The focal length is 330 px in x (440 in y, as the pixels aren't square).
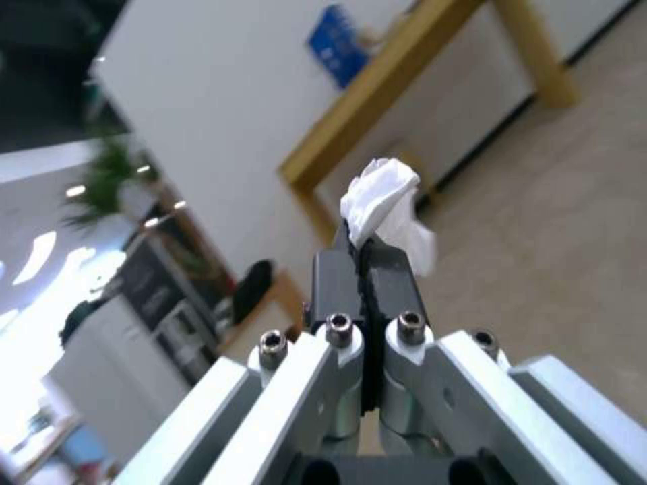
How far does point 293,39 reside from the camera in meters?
2.110

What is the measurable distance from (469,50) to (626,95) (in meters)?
0.851

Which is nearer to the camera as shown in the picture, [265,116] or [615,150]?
[615,150]

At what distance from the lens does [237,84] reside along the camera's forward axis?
226.1 cm

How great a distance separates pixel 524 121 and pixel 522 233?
97.9 cm

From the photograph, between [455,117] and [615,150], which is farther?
[455,117]

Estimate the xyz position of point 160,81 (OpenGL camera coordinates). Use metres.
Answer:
(-1.183, 0.865, -2.352)

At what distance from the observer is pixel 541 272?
1055 millimetres

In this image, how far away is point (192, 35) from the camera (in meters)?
2.237

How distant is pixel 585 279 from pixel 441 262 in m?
0.681

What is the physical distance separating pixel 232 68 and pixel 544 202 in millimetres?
1931

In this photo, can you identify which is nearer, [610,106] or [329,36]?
[610,106]

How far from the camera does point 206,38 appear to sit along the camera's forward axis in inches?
87.58

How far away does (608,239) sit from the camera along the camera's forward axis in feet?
3.096

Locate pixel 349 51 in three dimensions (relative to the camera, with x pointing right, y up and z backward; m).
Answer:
(0.136, 0.781, -1.798)

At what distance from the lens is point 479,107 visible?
2.053 meters

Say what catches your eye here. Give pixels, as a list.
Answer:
- tissue [381,195]

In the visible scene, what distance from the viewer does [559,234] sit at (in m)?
1.112
